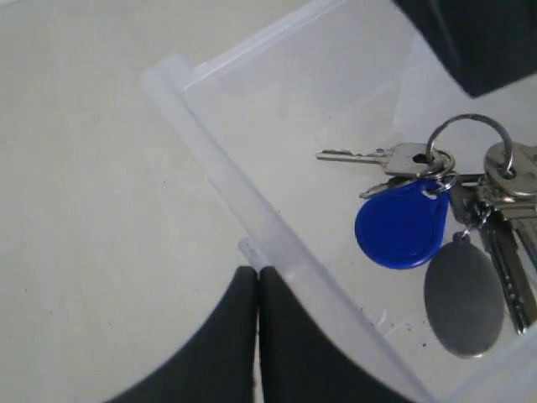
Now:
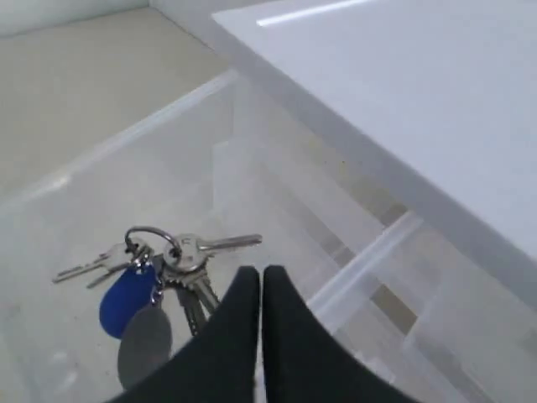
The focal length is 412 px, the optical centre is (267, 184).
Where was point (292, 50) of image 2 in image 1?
out of view
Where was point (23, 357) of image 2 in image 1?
[180, 258]
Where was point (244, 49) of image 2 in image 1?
out of view
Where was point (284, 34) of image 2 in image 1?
out of view
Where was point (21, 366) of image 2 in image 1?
[178, 266]
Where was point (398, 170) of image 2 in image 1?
out of view
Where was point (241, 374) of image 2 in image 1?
on the gripper
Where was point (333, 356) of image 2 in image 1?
on the gripper
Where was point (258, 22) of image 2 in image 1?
out of view
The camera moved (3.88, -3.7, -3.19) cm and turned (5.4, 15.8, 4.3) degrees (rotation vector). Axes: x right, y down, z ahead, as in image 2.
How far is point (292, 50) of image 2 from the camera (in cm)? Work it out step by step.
Match in image 1: out of view, so can't triangulate
Depth ~ 22.4 cm
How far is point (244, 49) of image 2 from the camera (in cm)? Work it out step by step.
Match in image 1: out of view, so can't triangulate
Depth ~ 22.7 cm
